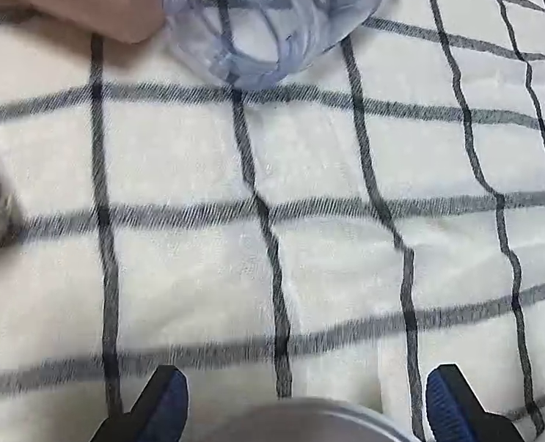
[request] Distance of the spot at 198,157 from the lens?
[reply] 6.7 in
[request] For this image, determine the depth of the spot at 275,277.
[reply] 6.3 in
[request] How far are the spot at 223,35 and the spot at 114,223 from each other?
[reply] 3.6 in
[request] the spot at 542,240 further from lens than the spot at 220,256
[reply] yes
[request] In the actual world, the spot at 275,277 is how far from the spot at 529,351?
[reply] 4.9 in
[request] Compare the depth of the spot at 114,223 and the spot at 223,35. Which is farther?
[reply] the spot at 223,35
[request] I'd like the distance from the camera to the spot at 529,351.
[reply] 7.0 in
